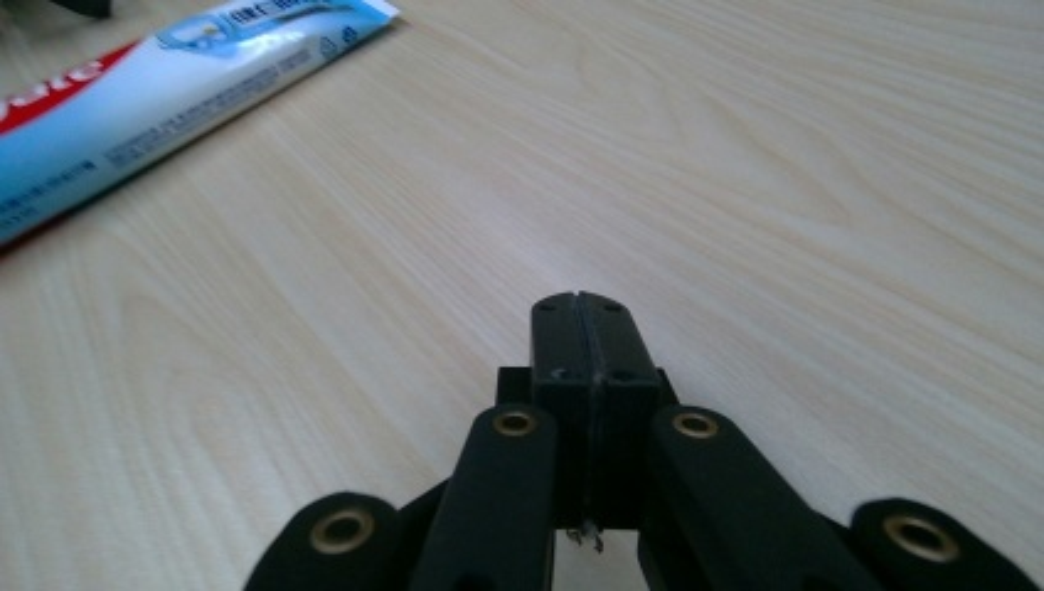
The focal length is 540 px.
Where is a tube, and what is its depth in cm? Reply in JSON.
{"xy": [173, 80], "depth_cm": 19.3}
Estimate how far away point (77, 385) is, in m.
0.155
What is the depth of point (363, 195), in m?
0.183
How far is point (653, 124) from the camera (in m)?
0.185
